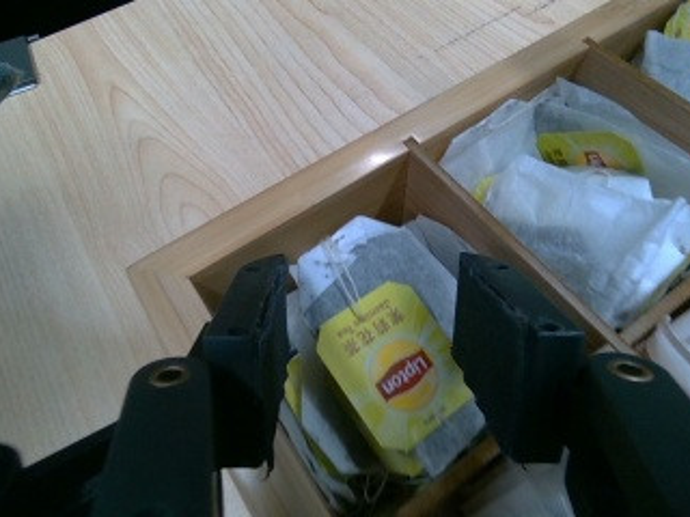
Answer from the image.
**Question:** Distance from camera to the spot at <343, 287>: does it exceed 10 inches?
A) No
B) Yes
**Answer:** A

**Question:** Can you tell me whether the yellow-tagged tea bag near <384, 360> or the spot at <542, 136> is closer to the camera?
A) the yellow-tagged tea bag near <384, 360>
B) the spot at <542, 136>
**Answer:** A

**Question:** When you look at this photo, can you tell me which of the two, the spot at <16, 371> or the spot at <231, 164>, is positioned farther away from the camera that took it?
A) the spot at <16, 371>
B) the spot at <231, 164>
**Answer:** B

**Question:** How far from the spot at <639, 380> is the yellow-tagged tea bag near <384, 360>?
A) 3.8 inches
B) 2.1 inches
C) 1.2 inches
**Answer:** B

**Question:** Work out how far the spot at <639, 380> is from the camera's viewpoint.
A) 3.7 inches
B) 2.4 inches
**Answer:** B

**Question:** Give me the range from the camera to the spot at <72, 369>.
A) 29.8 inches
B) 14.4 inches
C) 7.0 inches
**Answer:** C

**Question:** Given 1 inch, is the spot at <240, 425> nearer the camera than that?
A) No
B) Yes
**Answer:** A

